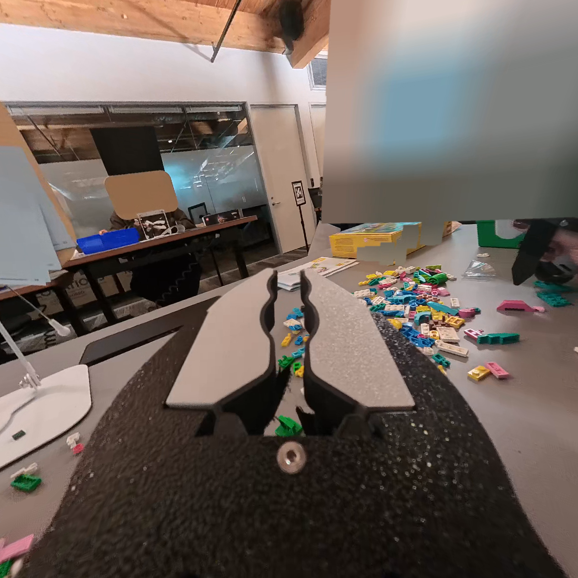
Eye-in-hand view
From the viewpoint of this photo, pixel <301, 547> is 3.9 centimeters away.
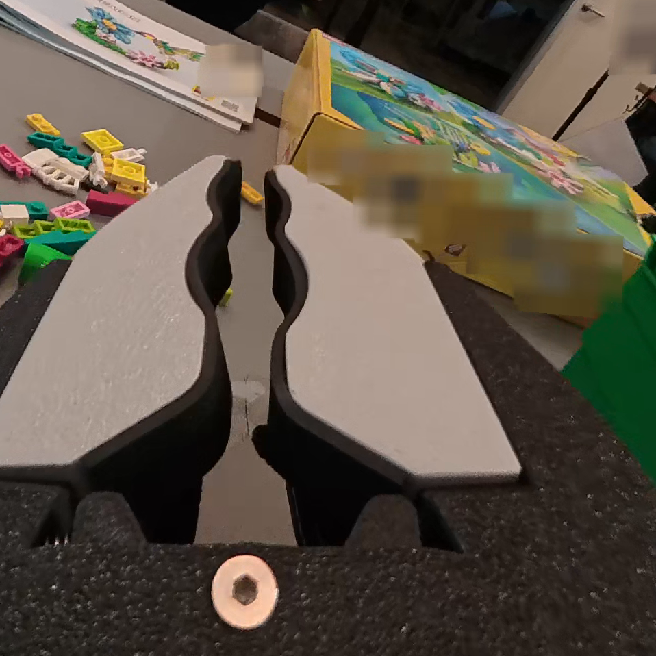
From the viewpoint of this photo, pixel <239, 142> is 34.8 centimeters away.
